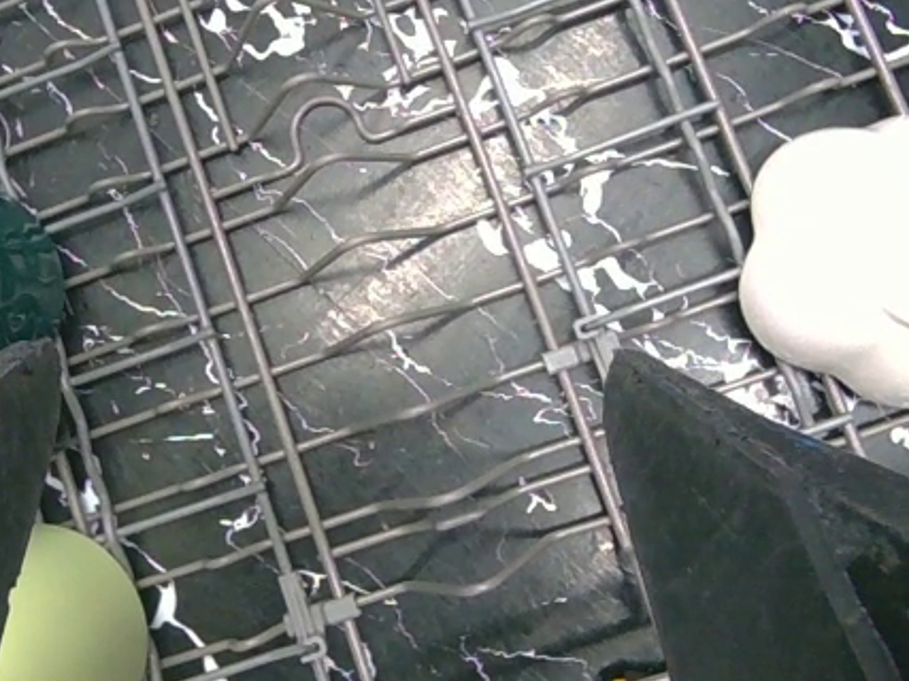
Query: A person stands in front of the camera, facing it. Which of their hands, left or right, is nearer to the pale yellow-green mug?
Result: right
Query: If I poke the pale yellow-green mug on its right side, will it slide toward the centre of the photo?
Result: no
